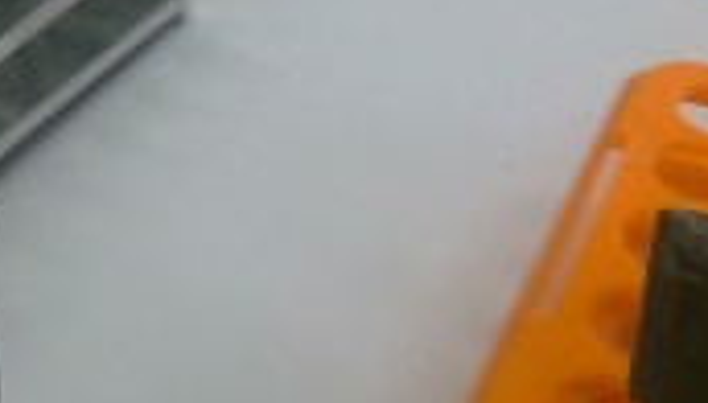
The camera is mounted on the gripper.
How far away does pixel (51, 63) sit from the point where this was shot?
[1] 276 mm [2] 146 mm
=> [1] 276 mm
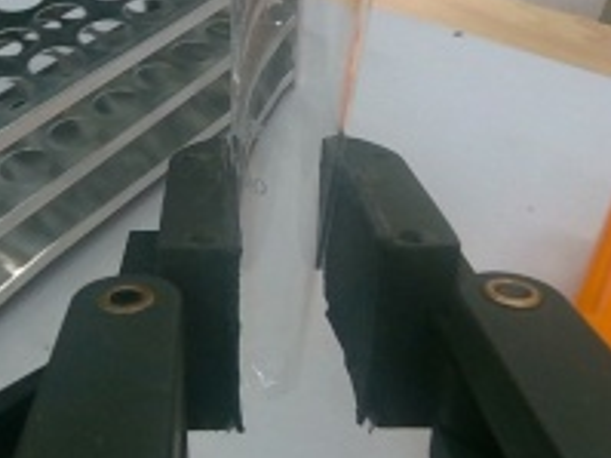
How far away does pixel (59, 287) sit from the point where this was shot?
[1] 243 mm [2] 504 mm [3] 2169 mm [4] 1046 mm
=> [1] 243 mm
